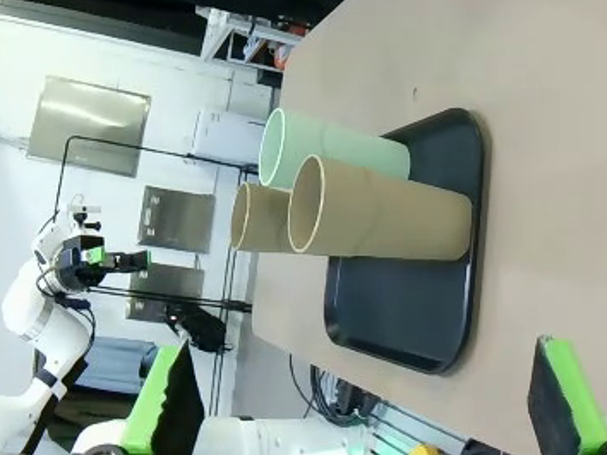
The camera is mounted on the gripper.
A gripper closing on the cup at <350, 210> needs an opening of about 0.070 m.
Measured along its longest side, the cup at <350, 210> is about 0.166 m.
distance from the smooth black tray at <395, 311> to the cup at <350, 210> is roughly 0.218 m
